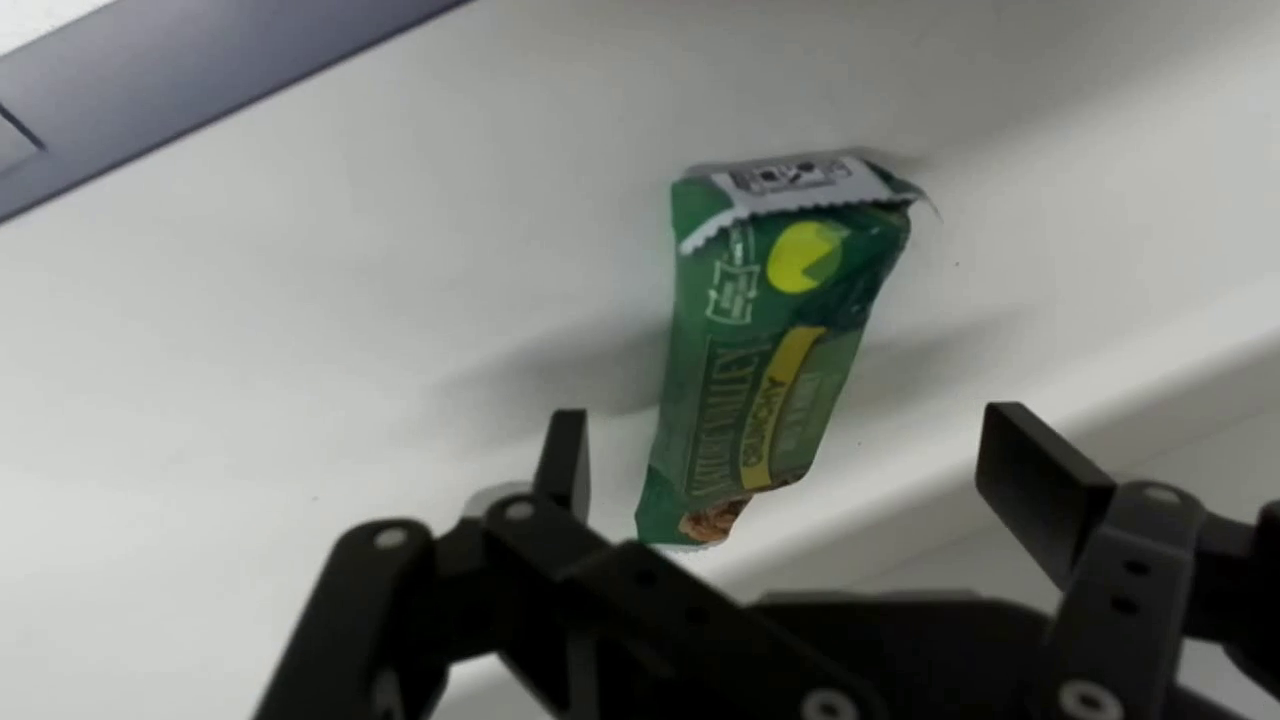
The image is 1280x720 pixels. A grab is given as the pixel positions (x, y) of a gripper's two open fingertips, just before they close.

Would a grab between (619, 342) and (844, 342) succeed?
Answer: Yes

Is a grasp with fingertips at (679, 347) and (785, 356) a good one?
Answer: No

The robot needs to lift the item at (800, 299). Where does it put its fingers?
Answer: [[565, 344], [876, 357]]

